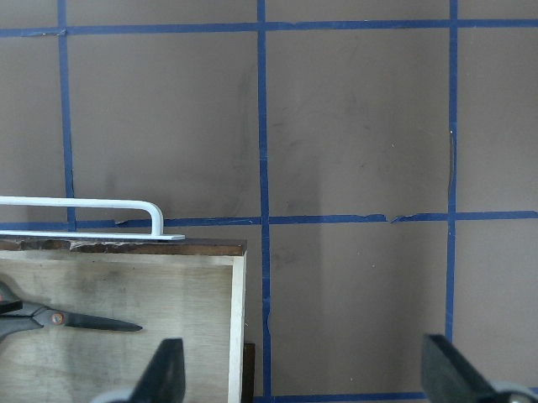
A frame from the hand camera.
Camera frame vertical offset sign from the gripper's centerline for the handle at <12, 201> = up
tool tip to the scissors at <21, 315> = 32.0 centimeters
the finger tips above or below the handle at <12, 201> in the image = below
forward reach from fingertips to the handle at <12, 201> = 18.5 centimeters
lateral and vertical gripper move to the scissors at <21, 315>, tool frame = 24.5 centimeters to the left, then 6.6 centimeters down
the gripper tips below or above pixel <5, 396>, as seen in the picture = above
